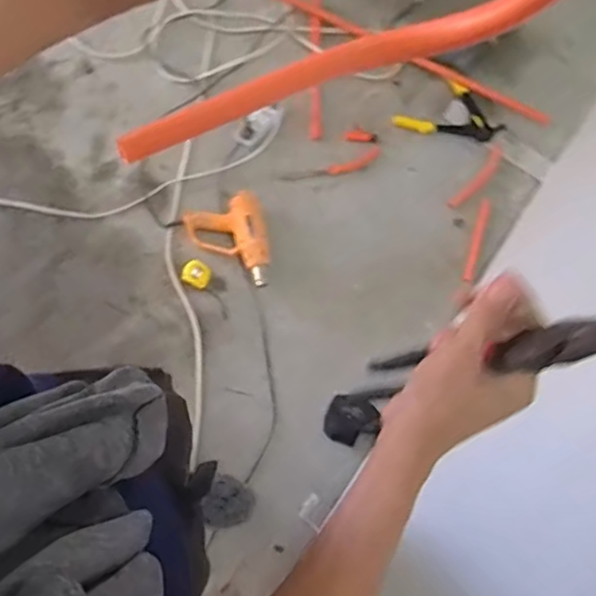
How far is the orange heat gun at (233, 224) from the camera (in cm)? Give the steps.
Endpoints: (229, 199), (264, 285)
Physical span ~ 23.1 cm
Span in the image = sqrt((264 - 229)**2 + (285 - 199)**2) = 93 px
Focal length ~ 620 px
Depth = focal length * physical span / span in the image = 620 * 23.1 / 93 = 154.0 cm
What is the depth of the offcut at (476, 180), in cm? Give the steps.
Endpoints: (500, 148), (451, 208)
Physical span ~ 20.0 cm
Span in the image = sqrt((500 - 451)**2 + (208 - 148)**2) = 77 px
Depth = focal length * physical span / span in the image = 620 * 20.0 / 77 = 161.0 cm
